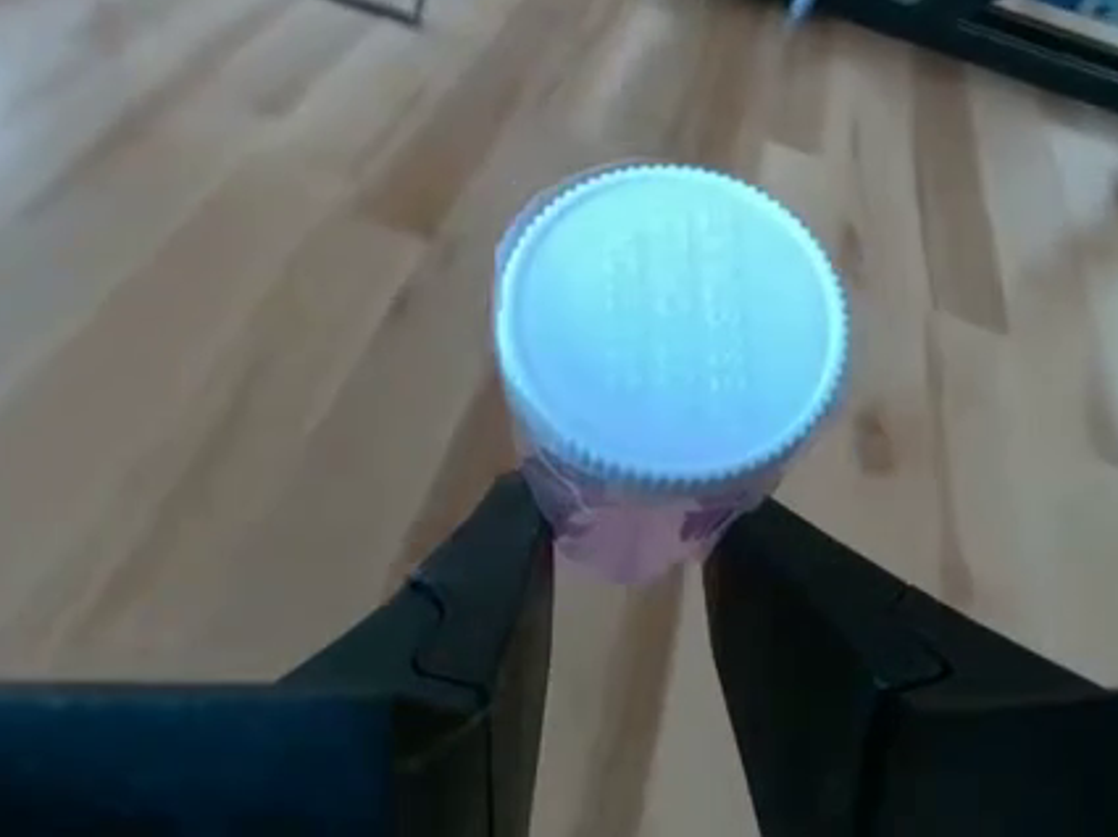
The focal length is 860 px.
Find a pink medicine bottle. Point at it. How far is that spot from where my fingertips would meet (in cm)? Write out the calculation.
Where the fingertips would meet: at (642, 519), depth ≈ 11.0 cm
Pink medicine bottle: at (669, 338), depth ≈ 6.6 cm
Forward = object depth - fingertip depth = 6.6 - 11.0 = -4.4 cm
Right of the fingertips ≈ -0.2 cm
Down from the fingertips ≈ -2.2 cm
Total distance = √(forward² + right² + down²) = √((-4.4)² + (-0.2)² + (-2.2)²) = 4.9 cm
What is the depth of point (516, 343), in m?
0.07
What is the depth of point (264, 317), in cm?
31.1
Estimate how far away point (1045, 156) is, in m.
0.53
